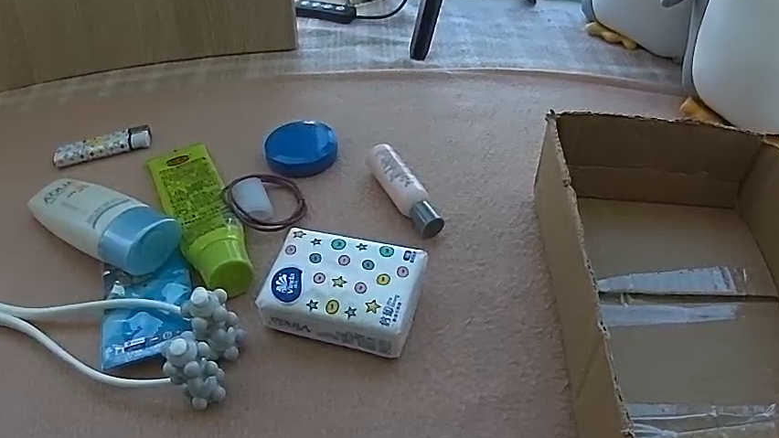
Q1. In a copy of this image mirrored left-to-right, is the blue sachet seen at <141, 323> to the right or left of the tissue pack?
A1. right

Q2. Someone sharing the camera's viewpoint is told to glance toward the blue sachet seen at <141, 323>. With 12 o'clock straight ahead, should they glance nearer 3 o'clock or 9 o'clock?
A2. 9 o'clock

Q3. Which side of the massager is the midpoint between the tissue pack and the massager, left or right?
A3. right

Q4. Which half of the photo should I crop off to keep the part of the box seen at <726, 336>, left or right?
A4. left

